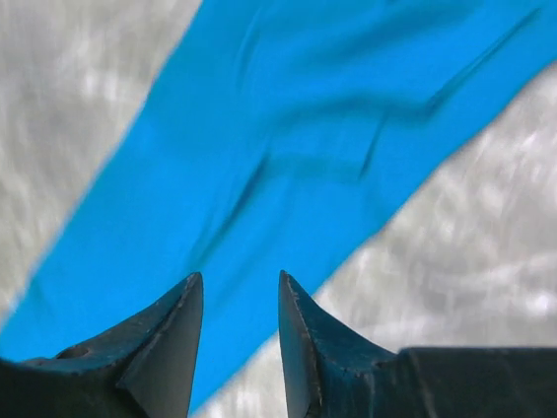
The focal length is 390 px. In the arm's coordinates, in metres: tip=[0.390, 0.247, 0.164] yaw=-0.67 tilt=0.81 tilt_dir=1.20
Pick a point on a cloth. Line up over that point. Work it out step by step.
Cloth: at (295, 120)
Spot straight below the gripper: (308, 237)
Error right in the image ≈ -0.009 m
Error up in the image ≈ 0.084 m
Image right, in the arm's axes = (cos(yaw), sin(yaw)) = (cos(-0.67), sin(-0.67)) = (0.784, -0.621)
Image up, in the arm's axes = (-sin(yaw), cos(yaw)) = (0.621, 0.784)
Move = error right × image right + error up × image up = -0.009 × (0.784, -0.621) + 0.084 × (0.621, 0.784) = (0.045, 0.071) m
New position = tip + move = (0.390, 0.247) + (0.045, 0.071) = (0.435, 0.318) m
Length of the move = √(0.045² + 0.071²) = 0.084 m
Lined up before moving (within 0.02 m)? 0.084 ≥ 0.02, so no
